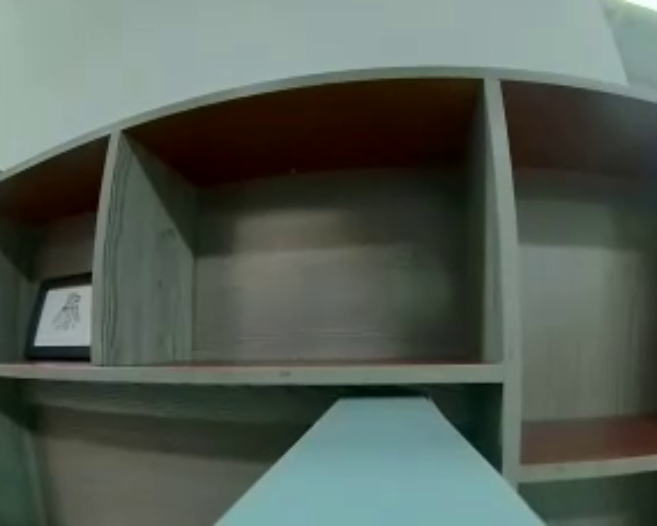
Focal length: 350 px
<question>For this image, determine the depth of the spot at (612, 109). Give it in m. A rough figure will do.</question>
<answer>0.23</answer>
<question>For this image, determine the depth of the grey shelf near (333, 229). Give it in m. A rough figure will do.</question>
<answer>0.37</answer>
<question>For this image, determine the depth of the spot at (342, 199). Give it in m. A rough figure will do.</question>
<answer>0.38</answer>
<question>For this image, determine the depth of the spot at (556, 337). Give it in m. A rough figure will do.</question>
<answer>0.29</answer>
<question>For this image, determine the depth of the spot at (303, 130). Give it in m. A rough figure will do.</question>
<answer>0.32</answer>
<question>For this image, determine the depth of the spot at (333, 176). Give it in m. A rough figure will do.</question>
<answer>0.39</answer>
